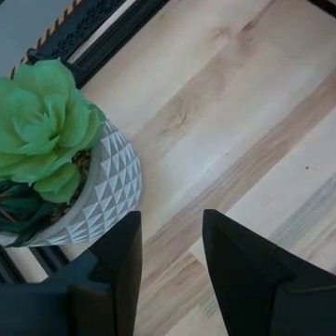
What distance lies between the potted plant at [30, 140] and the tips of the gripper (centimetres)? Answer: About 12.7 centimetres from the potted plant at [30, 140].
